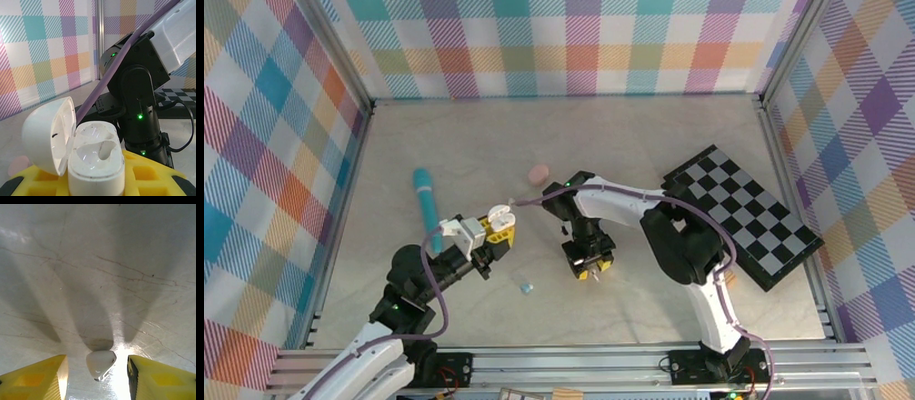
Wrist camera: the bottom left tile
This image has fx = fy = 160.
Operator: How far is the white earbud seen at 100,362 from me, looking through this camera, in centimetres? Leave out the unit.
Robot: 8.6
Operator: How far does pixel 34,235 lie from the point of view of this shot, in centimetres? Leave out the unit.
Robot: 4.6
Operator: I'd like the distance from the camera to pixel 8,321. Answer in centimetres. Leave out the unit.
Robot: 7.3
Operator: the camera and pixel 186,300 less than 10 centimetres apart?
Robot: yes
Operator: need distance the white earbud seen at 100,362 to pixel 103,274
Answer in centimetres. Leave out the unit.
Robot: 5.2
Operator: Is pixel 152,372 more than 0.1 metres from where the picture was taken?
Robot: no
